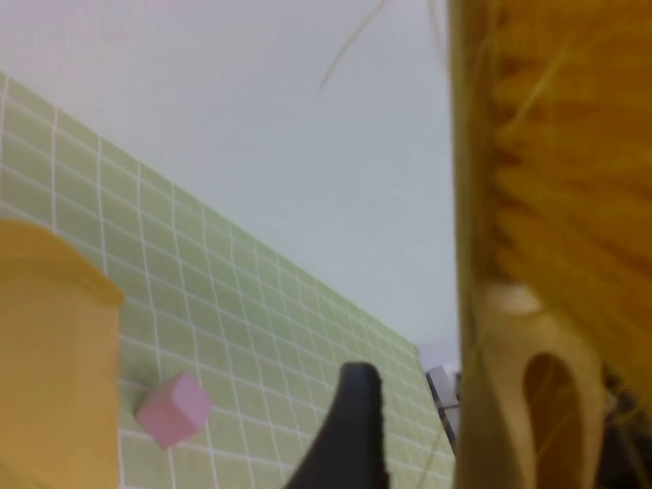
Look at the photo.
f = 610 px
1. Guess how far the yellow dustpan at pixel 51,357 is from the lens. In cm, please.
40.5 cm
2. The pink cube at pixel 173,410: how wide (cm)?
4.8 cm
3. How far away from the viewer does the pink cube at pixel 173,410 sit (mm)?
439 mm
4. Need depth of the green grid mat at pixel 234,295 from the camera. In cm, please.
66.2 cm
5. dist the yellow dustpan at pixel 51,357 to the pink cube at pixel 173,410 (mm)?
90 mm
